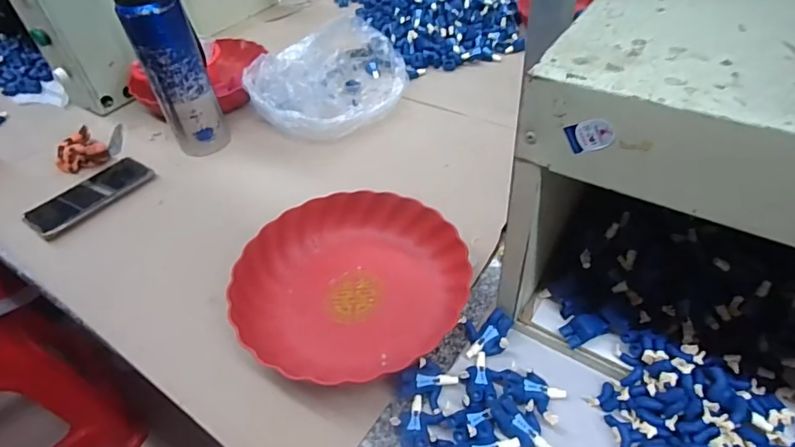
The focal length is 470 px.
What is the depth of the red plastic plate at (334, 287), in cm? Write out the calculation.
Edges: (227, 287), (470, 287)
True size parallel to the image plane ≈ 26.3 cm
Apparent size = 470 - 227 = 243 px
Distance from the camera = focal length · true size / apparent size = 470 · 26.3 / 243 = 50.9 cm
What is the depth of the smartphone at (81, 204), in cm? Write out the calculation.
Edges: (32, 229), (145, 166)
True size parallel to the image plane ≈ 18.7 cm
Apparent size = √((145 - 32)² + (229 - 166)²) = 129 px
Distance from the camera = focal length · true size / apparent size = 470 · 18.7 / 129 = 68.1 cm
